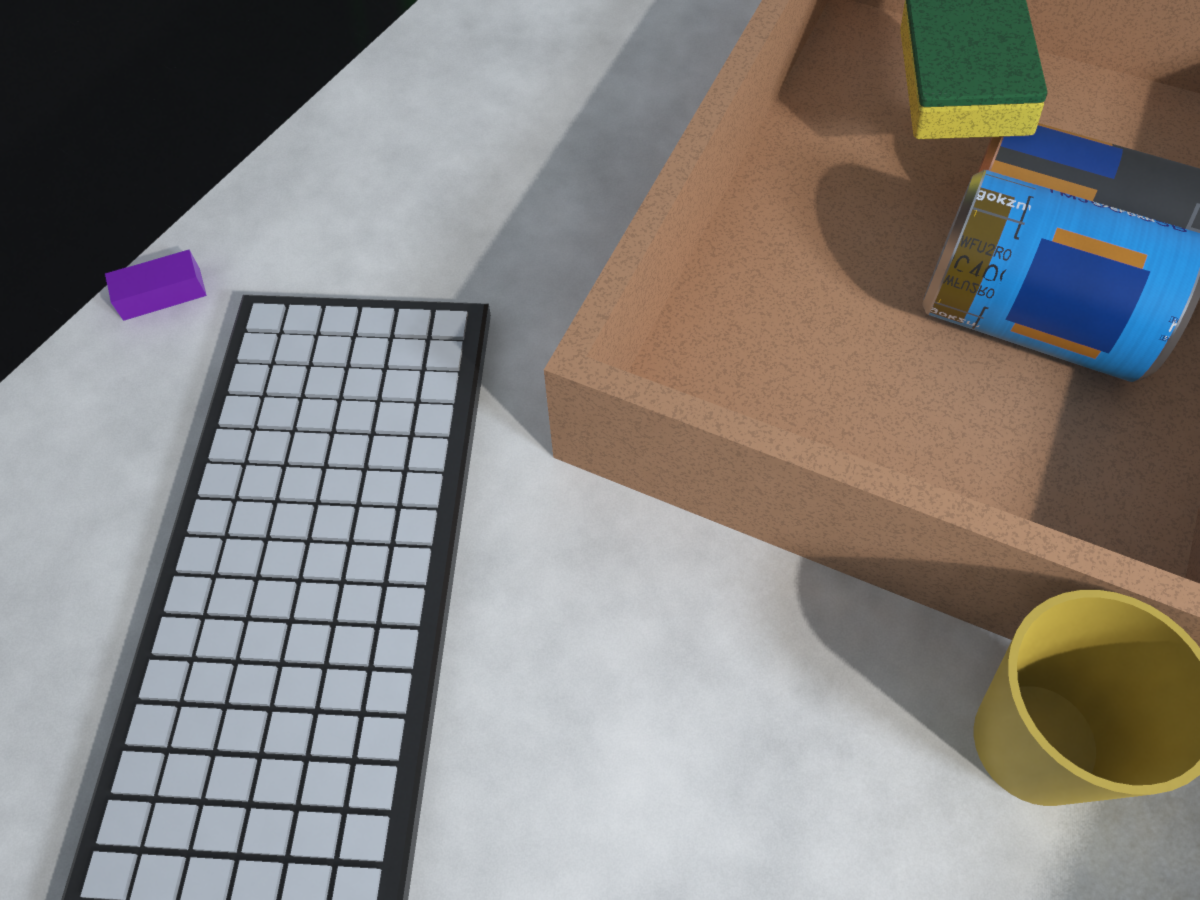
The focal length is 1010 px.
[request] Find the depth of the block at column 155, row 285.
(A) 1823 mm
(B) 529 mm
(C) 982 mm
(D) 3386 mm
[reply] B
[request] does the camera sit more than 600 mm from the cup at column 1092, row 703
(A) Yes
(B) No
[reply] B
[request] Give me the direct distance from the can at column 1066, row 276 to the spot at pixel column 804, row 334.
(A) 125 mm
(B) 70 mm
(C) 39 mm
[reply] A
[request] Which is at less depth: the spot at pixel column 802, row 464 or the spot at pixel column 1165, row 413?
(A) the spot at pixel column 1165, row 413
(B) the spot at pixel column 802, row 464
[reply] B
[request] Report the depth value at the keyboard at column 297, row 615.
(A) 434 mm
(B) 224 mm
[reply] A
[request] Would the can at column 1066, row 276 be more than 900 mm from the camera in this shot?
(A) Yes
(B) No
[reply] B
